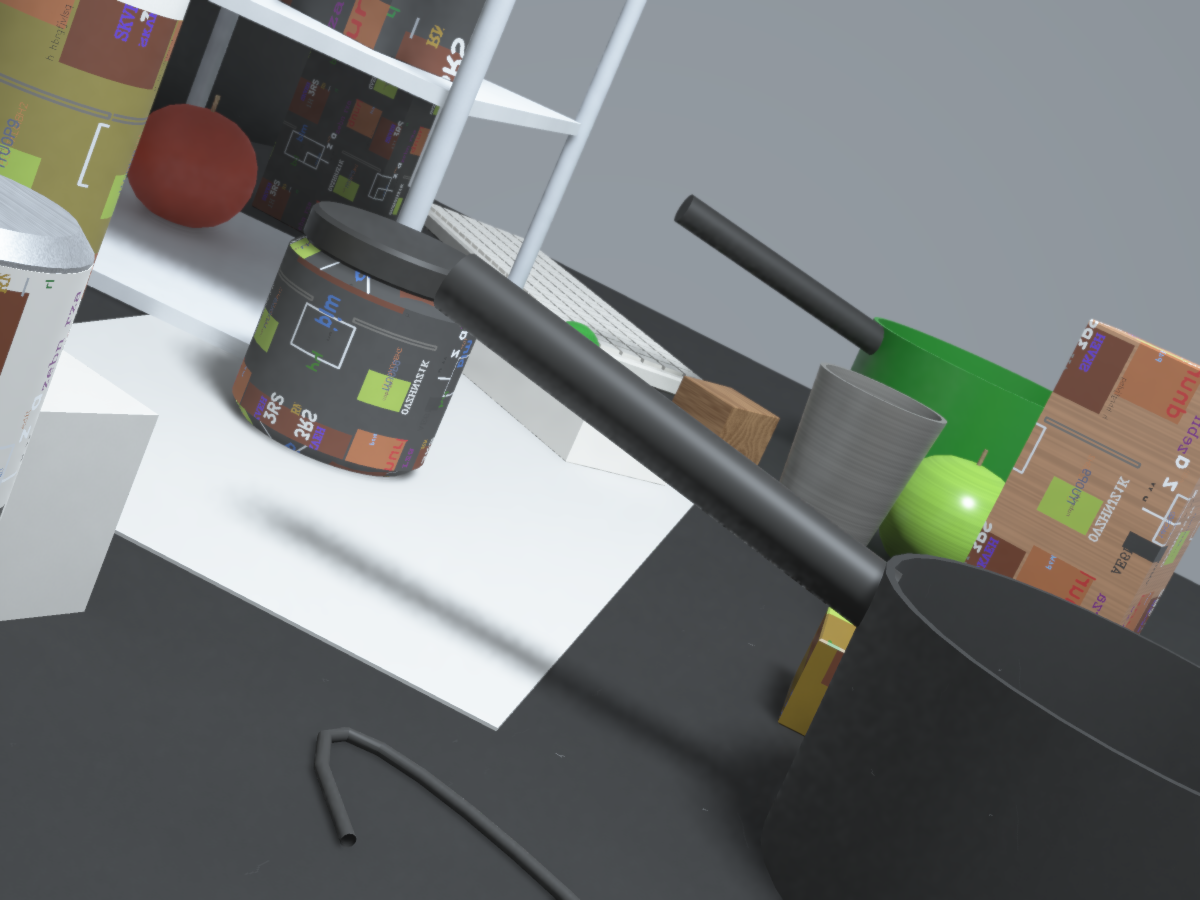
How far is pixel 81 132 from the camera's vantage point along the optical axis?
54.0cm

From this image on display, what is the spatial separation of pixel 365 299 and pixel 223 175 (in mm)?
322

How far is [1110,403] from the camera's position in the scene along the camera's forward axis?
650 mm

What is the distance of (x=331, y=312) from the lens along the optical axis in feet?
2.104

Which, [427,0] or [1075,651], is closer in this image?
[1075,651]

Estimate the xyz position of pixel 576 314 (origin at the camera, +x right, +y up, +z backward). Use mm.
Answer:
(-18, 106, -1228)

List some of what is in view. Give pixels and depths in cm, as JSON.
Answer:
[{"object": "cup", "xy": [857, 448], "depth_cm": 82.4}]

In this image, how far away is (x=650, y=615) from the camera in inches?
25.96

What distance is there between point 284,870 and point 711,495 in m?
0.185

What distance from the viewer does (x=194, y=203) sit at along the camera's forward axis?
0.918m

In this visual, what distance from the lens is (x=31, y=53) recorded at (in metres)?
0.523

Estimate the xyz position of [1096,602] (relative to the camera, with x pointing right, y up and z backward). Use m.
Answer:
(0.206, -0.063, -0.652)

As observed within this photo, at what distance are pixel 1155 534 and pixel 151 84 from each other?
428mm

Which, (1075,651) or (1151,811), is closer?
(1151,811)

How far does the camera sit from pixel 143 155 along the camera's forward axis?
912mm

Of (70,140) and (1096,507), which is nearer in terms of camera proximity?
(70,140)

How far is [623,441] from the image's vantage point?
0.498 meters

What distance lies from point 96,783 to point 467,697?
152 mm
